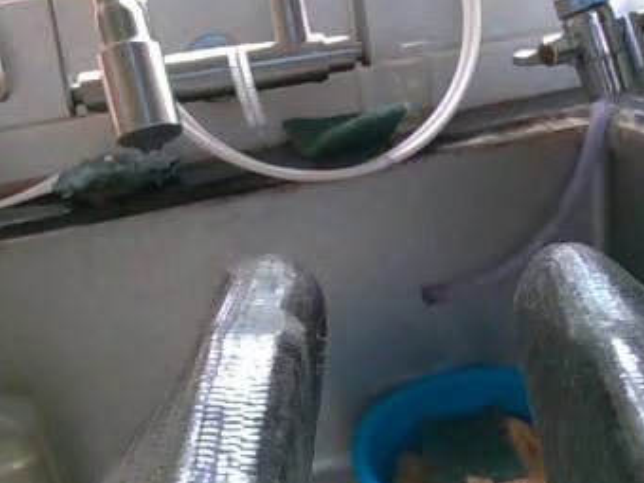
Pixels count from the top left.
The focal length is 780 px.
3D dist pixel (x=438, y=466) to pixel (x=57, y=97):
339 mm
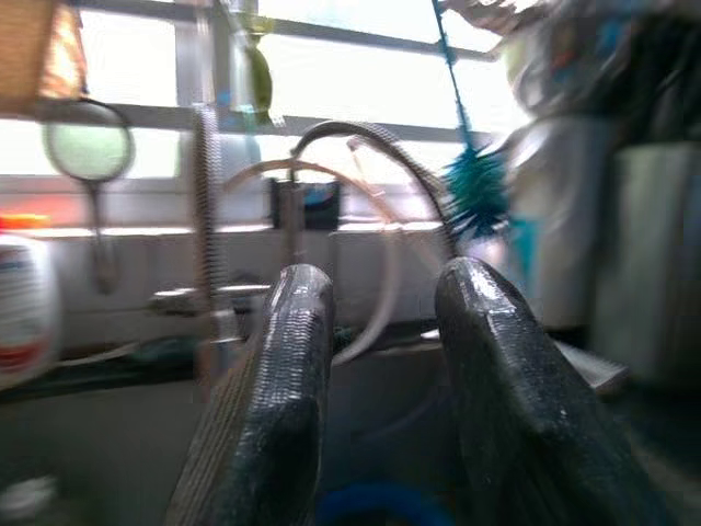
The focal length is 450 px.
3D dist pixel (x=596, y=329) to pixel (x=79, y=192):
543 mm
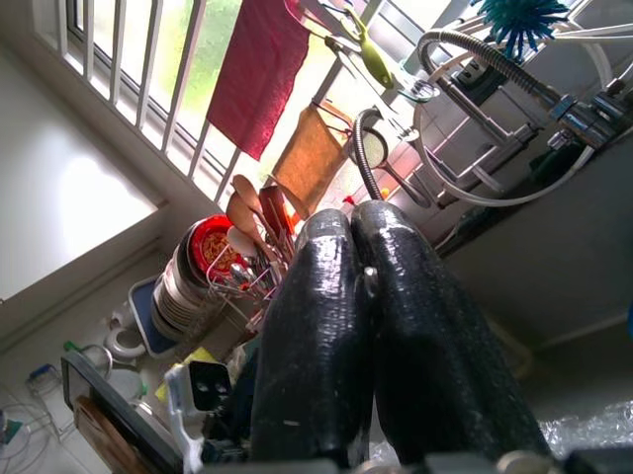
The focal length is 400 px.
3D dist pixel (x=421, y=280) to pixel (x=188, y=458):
236 mm
